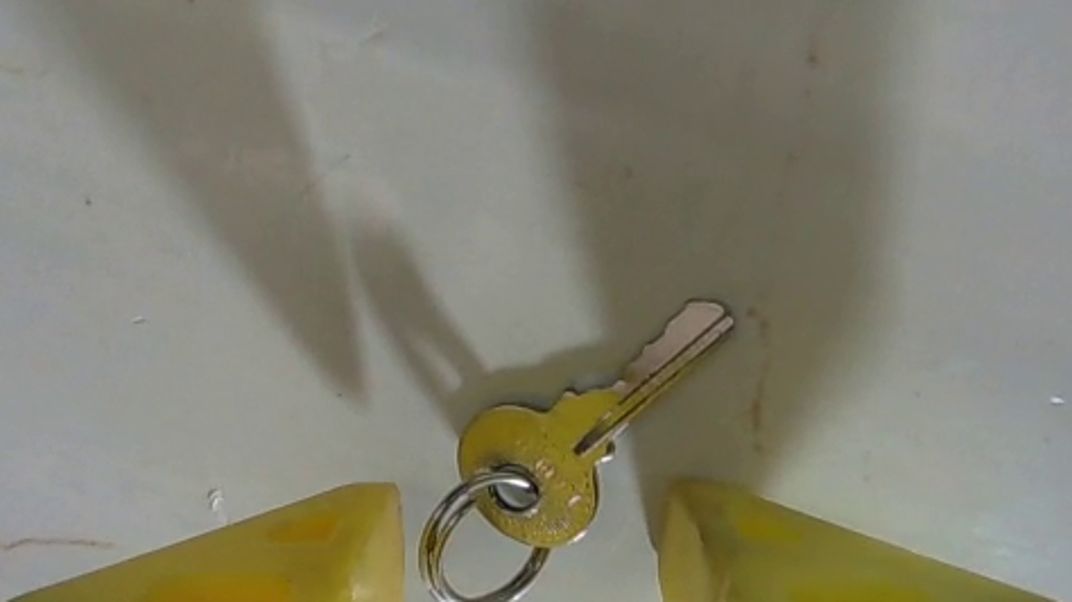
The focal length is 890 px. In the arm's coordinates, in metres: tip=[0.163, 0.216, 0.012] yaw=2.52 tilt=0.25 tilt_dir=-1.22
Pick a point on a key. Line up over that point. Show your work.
Key: pixel (559, 446)
Going straight down, the gripper lands at: (539, 528)
Error right in the picture ≈ 0.002 m
Error up in the picture ≈ 0.011 m
Picture right, in the arm's axes = (cos(yaw), sin(yaw)) = (cos(2.52), sin(2.52)) = (-0.813, 0.582)
Picture up, in the arm's axes = (-sin(yaw), cos(yaw)) = (-0.582, -0.813)
Move = error right · picture right + error up · picture up = 0.002 · (-0.813, 0.582) + 0.011 · (-0.582, -0.813) = (-0.008, -0.008) m
New position = tip + move = (0.163, 0.216) + (-0.008, -0.008) = (0.155, 0.208) m
Distance to move = √((-0.008)² + (-0.008)²) = 0.011 m
Already lined up (within 0.02 m)? 0.011 < 0.02, so yes
